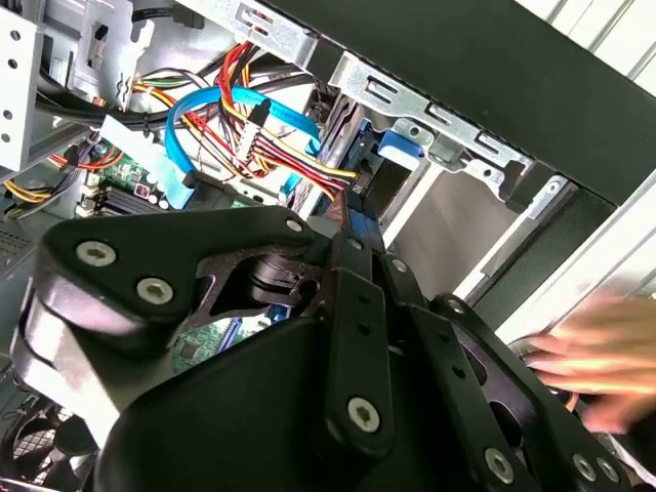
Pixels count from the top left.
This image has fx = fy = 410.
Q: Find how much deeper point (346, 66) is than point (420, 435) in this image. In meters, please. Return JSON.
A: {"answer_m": 0.065}
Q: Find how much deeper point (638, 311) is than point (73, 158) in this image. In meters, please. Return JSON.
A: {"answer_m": 0.102}
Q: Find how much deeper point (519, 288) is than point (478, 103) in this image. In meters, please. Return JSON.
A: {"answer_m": 0.041}
